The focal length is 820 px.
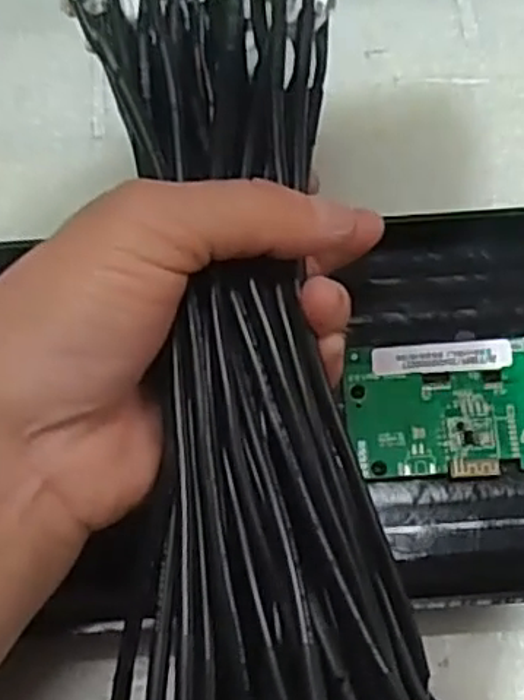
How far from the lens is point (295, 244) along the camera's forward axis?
0.677ft

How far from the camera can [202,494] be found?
0.197 m

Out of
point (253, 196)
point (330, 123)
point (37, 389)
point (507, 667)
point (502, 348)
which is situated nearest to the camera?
point (37, 389)

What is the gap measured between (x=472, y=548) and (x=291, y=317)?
0.112m

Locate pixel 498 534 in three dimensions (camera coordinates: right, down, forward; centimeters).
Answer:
(8.1, 6.2, 27.3)

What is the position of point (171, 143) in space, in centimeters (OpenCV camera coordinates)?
(-2.3, -5.1, 21.9)

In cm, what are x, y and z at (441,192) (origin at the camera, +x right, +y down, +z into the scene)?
(7.0, -6.0, 33.1)

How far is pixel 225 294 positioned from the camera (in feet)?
0.694

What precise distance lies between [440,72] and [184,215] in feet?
0.676

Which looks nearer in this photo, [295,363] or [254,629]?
[254,629]

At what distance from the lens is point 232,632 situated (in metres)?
0.192

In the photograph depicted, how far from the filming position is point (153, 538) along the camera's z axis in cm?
20.2

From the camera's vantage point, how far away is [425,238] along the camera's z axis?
31.4cm

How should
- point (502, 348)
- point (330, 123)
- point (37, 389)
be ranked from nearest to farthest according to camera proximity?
point (37, 389) < point (502, 348) < point (330, 123)

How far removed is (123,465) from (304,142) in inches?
4.00

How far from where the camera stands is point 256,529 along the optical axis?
19.9 cm

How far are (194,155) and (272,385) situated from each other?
0.205ft

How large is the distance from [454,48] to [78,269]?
0.783 feet

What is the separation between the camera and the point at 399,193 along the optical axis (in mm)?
328

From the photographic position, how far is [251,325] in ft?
0.695

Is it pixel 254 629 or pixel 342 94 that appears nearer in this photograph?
pixel 254 629

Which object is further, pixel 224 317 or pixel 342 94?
pixel 342 94

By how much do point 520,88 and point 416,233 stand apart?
0.086m
